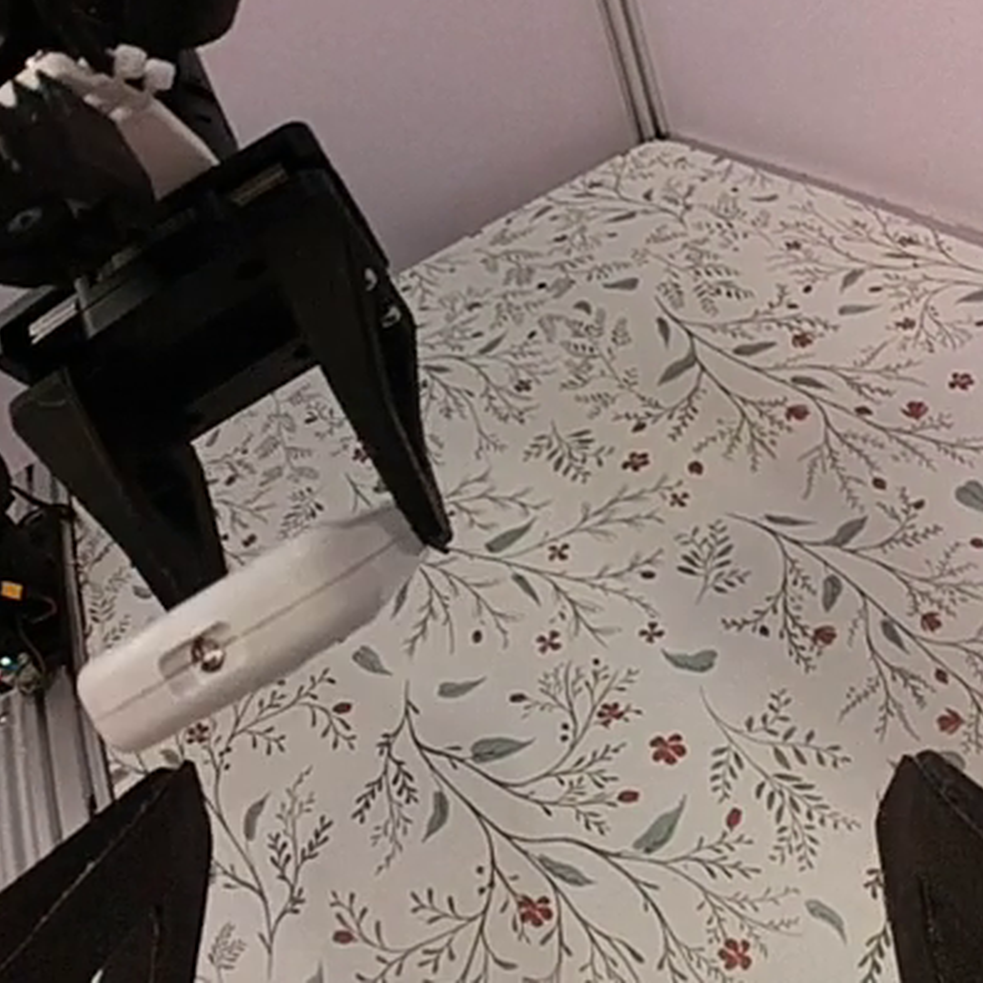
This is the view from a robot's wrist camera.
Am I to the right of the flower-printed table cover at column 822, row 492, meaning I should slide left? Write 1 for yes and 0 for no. 0
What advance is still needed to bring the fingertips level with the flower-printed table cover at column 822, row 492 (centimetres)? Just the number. 32.3
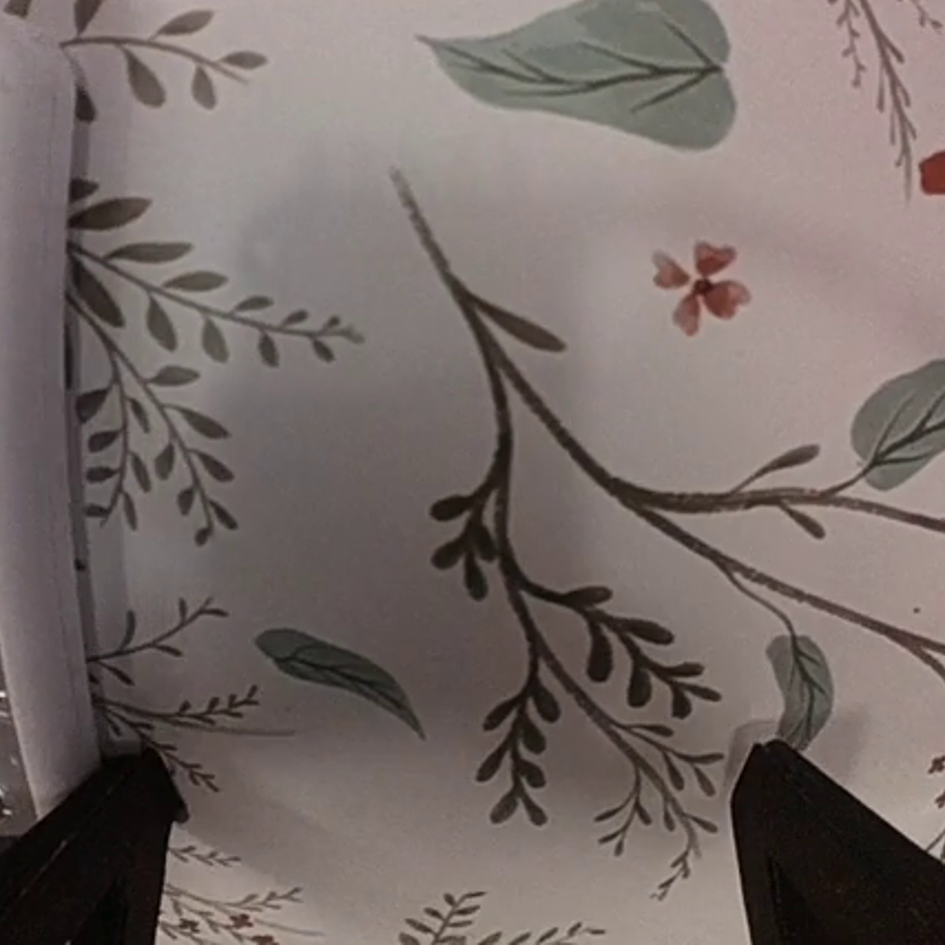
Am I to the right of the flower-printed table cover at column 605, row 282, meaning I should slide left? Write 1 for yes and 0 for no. 0
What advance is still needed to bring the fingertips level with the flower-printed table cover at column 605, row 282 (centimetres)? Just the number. 1.6
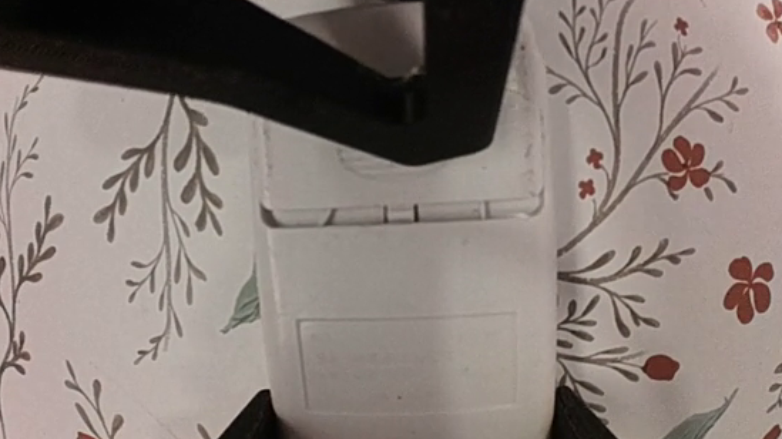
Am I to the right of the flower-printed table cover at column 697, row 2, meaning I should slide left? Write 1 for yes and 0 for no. 0
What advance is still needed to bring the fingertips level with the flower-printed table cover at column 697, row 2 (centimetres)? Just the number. 4.2
